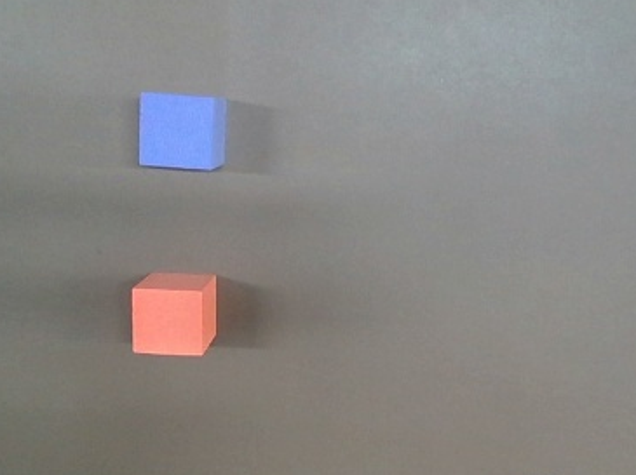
What distance separates the orange block at (173, 314) from the camera in meters? Number only. 0.599
Could you tell me how far apart the point at (147, 180) and the orange block at (173, 314) really are in meters? Number only. 0.131
camera to the point at (476, 439) distance pls
[meters] Number only. 0.669
Work out how far the purple block at (182, 131) is from the camera's viewpoint. [meters] Number only. 0.570
In the actual world, the purple block at (182, 131) is how far from the point at (453, 446) in meters? Number only. 0.404
Tell me how far into the scene the point at (323, 268) sits, measured from the camera. [meters] Number only. 0.645
does the camera sit more than 0.49 m from the point at (311, 411)
(yes/no) Yes.
Tell me how far into the scene the point at (147, 180) sits, measured from the camera. [meters] Number only. 0.640
